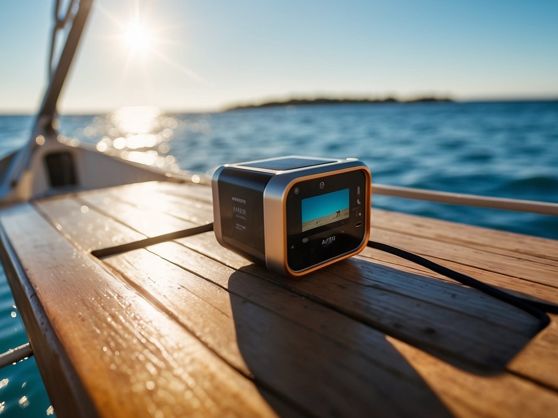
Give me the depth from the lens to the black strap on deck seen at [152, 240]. 18.6 inches.
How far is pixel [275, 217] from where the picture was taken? 12.7 inches.
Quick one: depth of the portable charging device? 12.9 inches.
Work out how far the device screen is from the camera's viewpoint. 13.8 inches.
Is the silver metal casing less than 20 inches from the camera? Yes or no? Yes.
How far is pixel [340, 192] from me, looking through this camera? 14.1 inches.
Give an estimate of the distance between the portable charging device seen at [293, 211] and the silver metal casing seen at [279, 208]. 0.6 inches.
